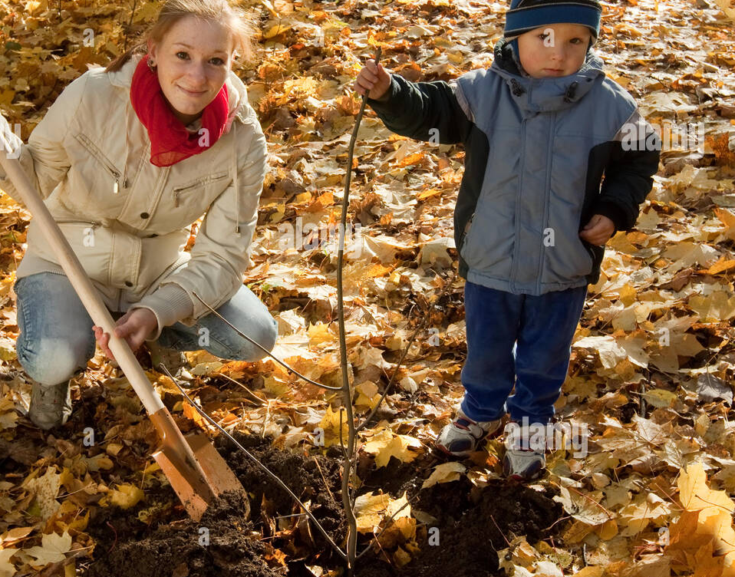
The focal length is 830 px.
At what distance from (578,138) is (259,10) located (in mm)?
4142

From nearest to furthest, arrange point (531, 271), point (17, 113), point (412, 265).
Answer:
point (531, 271), point (412, 265), point (17, 113)

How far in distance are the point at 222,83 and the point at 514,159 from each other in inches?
35.9

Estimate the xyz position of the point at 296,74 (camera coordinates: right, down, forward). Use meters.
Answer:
(-0.45, -1.34, 5.20)

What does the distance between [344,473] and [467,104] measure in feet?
3.54

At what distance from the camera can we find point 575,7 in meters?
2.21

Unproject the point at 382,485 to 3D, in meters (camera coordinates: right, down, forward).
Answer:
(0.05, 0.63, 2.68)

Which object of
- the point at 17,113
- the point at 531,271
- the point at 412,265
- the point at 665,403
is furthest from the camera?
the point at 17,113

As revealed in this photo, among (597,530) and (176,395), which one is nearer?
(597,530)

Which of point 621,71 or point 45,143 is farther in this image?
point 621,71

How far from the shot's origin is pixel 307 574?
7.88ft

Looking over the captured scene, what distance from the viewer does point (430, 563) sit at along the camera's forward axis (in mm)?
2383

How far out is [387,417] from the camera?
9.66 feet

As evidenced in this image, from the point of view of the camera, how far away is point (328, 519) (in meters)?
2.53

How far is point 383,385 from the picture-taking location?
3.09 m

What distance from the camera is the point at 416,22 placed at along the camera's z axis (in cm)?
587

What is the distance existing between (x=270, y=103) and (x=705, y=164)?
2393 millimetres

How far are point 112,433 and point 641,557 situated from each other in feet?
5.74

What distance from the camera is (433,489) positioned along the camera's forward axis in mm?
2629

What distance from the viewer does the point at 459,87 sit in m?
2.39

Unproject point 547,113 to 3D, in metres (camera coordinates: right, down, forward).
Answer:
(0.50, -0.48, 2.33)

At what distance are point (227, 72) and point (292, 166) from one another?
185 centimetres
